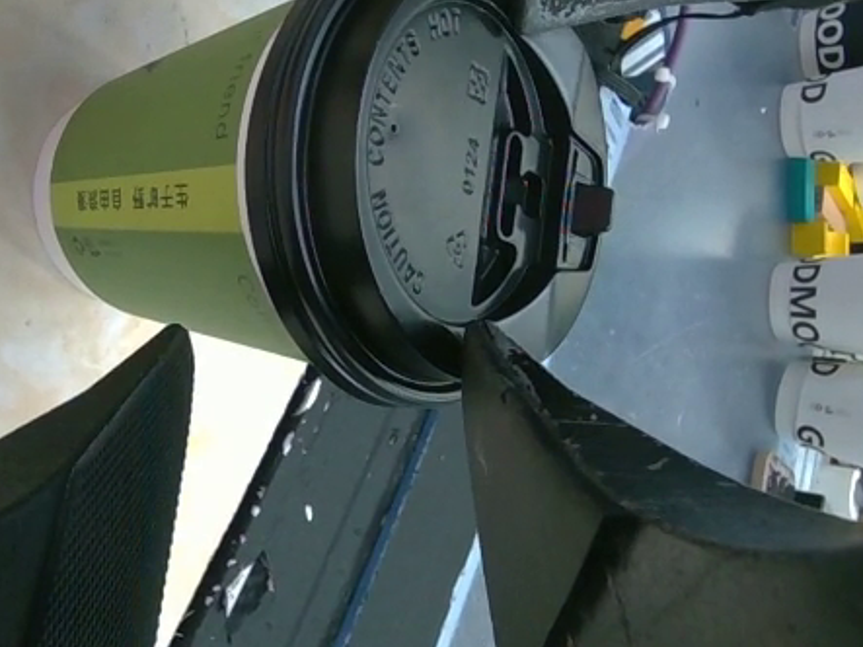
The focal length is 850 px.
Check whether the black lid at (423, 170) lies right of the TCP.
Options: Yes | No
Yes
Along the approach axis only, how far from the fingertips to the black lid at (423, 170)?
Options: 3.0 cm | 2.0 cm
2.0 cm
